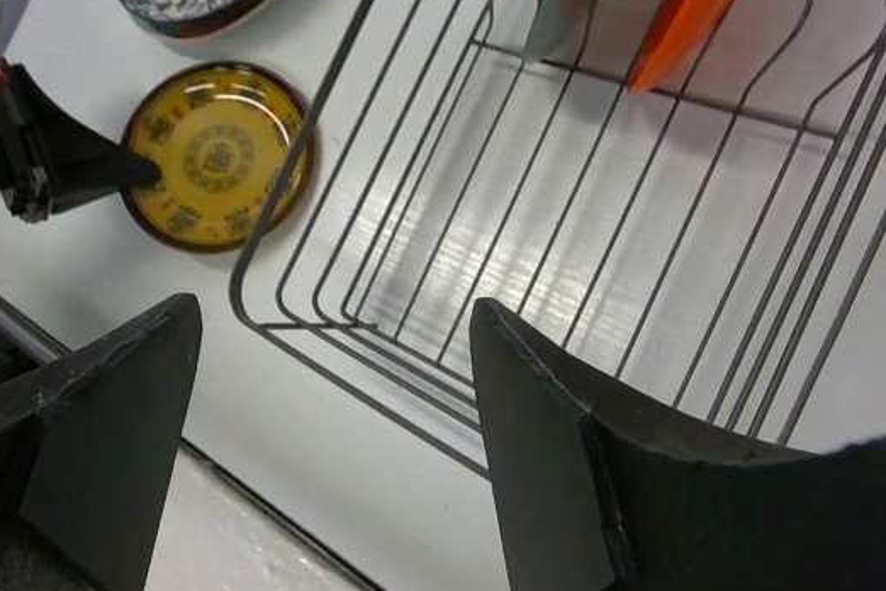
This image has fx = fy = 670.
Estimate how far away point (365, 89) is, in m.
0.475
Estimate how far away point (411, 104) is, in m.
0.454
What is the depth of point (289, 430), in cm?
43.9
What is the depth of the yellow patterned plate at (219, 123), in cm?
50.7
